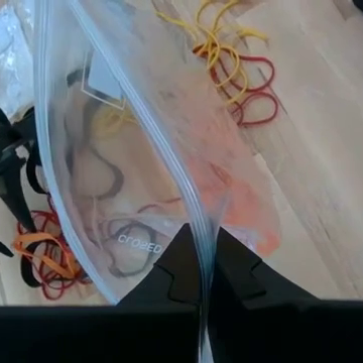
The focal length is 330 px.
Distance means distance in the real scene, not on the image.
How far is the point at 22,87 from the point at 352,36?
0.363 meters

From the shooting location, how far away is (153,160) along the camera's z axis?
1.068 ft

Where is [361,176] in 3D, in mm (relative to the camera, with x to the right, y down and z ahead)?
(143, -4, 267)

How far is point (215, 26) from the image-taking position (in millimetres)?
332

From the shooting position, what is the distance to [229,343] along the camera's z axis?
71 mm

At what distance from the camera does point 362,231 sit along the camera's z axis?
0.260 meters

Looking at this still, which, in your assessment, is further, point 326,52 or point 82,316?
point 326,52

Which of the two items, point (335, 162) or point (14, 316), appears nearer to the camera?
point (14, 316)

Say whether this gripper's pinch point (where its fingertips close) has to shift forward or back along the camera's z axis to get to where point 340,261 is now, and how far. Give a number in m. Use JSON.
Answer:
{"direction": "forward", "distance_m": 0.151}

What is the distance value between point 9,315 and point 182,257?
4.6cm

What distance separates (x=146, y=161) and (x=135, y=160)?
0.042 ft

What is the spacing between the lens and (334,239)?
0.264m

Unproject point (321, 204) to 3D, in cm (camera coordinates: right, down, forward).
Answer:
(11.4, 1.8, 27.2)

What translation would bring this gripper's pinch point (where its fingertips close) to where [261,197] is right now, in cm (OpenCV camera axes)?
(6.4, -0.5, 17.7)

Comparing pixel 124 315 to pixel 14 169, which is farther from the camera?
pixel 14 169

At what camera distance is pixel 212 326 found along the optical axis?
83 millimetres

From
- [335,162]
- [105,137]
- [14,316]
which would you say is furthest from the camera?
[105,137]

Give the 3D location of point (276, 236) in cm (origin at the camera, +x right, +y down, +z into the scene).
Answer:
(7.9, 4.6, 27.8)

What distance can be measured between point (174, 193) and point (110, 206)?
0.229 ft

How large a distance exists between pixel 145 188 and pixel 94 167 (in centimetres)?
6.4

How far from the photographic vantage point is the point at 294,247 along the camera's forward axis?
272 mm

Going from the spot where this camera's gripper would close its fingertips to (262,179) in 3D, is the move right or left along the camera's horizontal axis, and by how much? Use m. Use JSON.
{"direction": "right", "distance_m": 0.065}

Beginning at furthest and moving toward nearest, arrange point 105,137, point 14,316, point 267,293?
point 105,137, point 267,293, point 14,316

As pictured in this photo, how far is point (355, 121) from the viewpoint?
0.905 ft

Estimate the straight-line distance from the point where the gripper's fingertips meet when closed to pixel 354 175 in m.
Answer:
0.209

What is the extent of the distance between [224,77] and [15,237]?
28.5cm

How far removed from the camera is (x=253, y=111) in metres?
0.304
